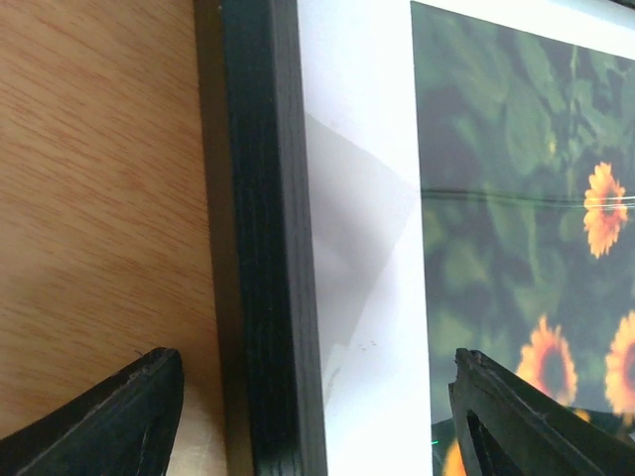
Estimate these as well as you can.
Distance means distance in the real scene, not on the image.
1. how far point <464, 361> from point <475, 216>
From point <464, 361> to point <475, 216> it is 7.3 centimetres.
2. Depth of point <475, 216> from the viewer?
Point <475, 216> lies at roughly 14.8 centimetres from the camera.
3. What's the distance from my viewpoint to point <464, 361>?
In this image, the depth of point <464, 361> is roughly 9.0 centimetres.
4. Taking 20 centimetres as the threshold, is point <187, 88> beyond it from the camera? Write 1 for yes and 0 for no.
0
